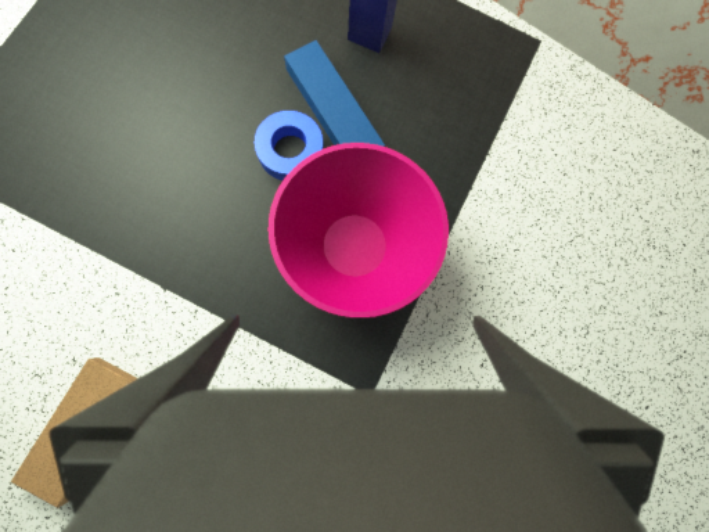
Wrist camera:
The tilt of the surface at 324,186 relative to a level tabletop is 59 degrees.
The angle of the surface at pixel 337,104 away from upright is 90 degrees.
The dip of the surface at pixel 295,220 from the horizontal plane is 60 degrees.
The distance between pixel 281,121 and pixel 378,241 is 5.5 in.
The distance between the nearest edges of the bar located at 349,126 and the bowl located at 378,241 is 1.0 in.
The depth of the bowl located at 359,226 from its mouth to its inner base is 2.4 in.
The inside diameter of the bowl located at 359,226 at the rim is 5.0 in.
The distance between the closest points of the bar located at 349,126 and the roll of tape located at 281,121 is 0.3 in.
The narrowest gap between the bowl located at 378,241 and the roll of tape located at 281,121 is 1.3 in.
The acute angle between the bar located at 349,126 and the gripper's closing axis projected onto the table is 58 degrees.
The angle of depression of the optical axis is 79 degrees.
